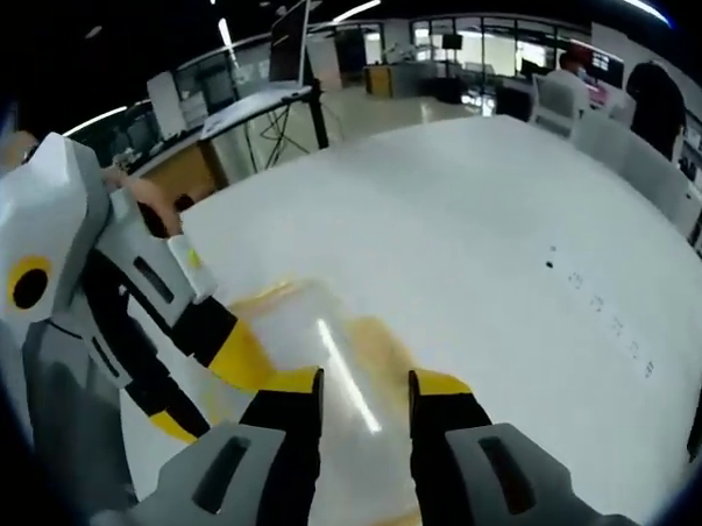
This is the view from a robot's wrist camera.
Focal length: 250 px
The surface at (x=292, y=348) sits 216 millimeters from the camera.
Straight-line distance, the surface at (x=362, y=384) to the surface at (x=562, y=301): 225 millimeters.
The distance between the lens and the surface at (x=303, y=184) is 421 millimeters.
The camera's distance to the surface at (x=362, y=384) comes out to 185 millimeters.
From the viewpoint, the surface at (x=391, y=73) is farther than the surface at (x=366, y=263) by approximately 3227 millimeters.
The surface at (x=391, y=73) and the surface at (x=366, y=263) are 4781 millimeters apart.
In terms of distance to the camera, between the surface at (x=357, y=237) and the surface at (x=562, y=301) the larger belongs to the surface at (x=357, y=237).
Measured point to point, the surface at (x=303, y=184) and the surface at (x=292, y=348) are 302 millimeters apart.
